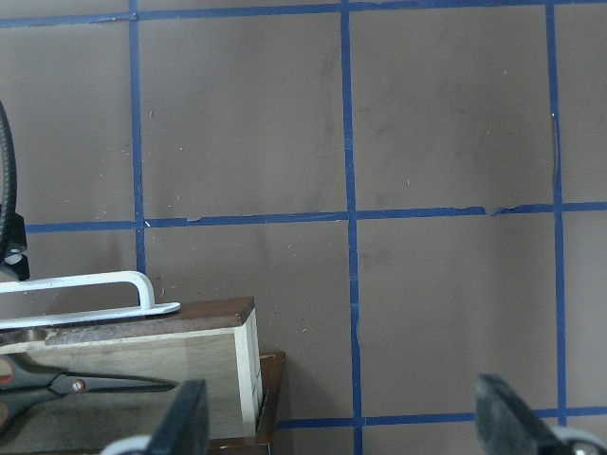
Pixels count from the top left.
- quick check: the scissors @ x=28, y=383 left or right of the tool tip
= left
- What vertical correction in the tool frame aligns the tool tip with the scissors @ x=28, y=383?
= Down: 0.072 metres
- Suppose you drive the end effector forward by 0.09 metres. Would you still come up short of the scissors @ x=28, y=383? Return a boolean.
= True
